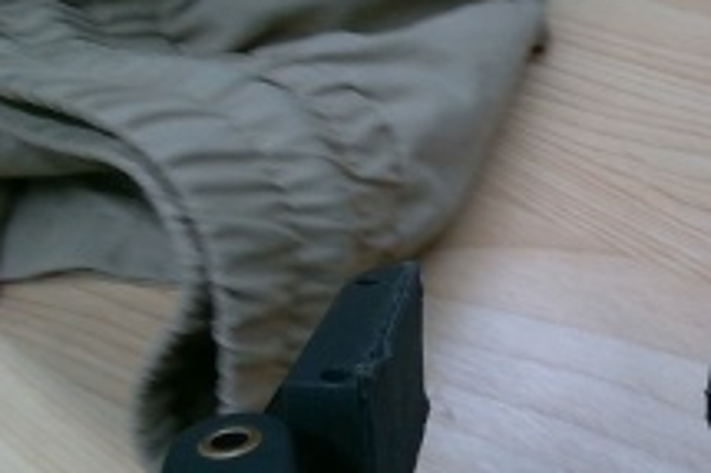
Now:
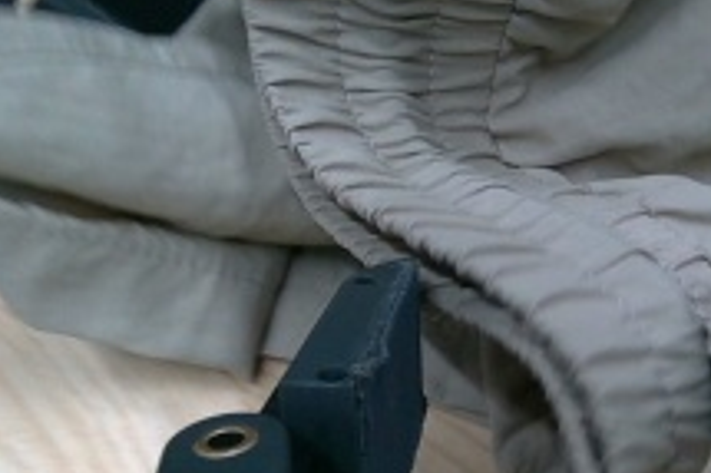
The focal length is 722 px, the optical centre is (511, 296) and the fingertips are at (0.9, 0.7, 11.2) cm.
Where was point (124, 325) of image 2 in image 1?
out of view
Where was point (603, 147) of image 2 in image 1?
[268, 19]
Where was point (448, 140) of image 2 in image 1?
[119, 45]
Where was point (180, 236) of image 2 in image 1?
out of view
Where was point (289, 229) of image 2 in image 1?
out of view
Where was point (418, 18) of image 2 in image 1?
out of view
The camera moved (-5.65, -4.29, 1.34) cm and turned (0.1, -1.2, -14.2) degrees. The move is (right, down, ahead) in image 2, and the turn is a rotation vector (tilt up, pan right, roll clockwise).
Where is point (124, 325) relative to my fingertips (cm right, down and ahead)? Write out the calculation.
In image 1: out of view, so can't triangulate
Depth ≈ 13.6 cm
Right of the camera = (x - centre x) * depth / focal length = (124 - 511) * 13.6 / 722 = -7.3 cm
Down from the camera = (y - centre y) * depth / focal length = (325 - 296) * 13.6 / 722 = 0.5 cm
Offset = (right, down, depth) - fingertips = (-7.3, 0.5, 13.6) - (0.9, 0.7, 11.2) = (-8.2, -0.2, 2.4) cm
Between the fingers? no
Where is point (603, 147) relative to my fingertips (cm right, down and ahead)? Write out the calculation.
In image 1: (268, 19)
Lens distortion: small
Without the rotation = (268, 19) rotated by (-0.1, 1.2, 14.2) degrees = (359, -27)
Shift in x = 359 - 603 = -244 px
Pixels from centre = 359 - 511 = -152 px
Depth = (focal length * move right - pixels from centre * move ahead) / shift = (722 * (-5.65) - (-152) * 1.34) / (-244) = (-4079.3 - (-203.68)) / (-244) = -3875.62 / (-244) = 15.9 cm
Right of the camera = (x - centre x) * depth / focal length = (603 - 511) * 15.9 / 722 = 2.0 cm
Down from the camera = (y - centre y) * depth / focal length = (147 - 296) * 15.9 / 722 = -3.3 cm
Offset = (right, down, depth) - fingertips = (2.0, -3.3, 15.9) - (0.9, 0.7, 11.2) = (1.1, -4.0, 4.7) cm
Between the fingers? no
